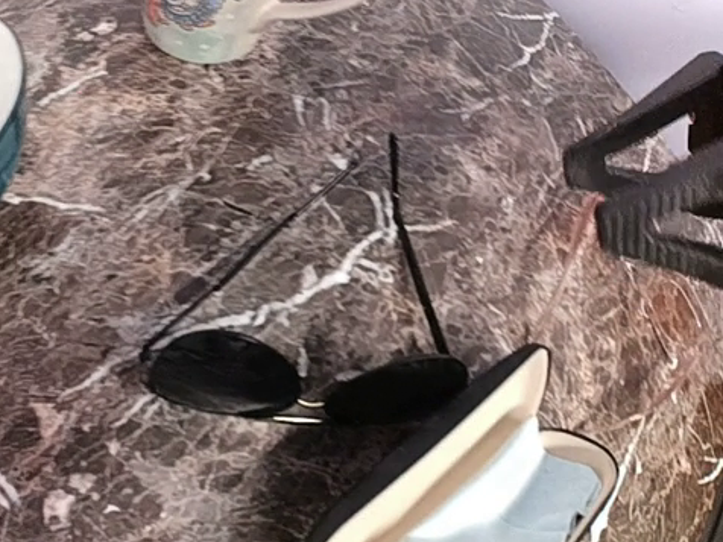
further back: the surface at (x=248, y=460) or the surface at (x=503, y=78): The surface at (x=503, y=78)
nearest to cam (the surface at (x=392, y=431)|the surface at (x=140, y=401)): The surface at (x=140, y=401)
viewer distance to the surface at (x=11, y=116): 15.7 centimetres
distance between the surface at (x=248, y=460) and the surface at (x=503, y=78): 34.8 centimetres
the surface at (x=337, y=346) camera depth: 24.6 centimetres
the surface at (x=521, y=403) depth (from camera): 24.2 centimetres
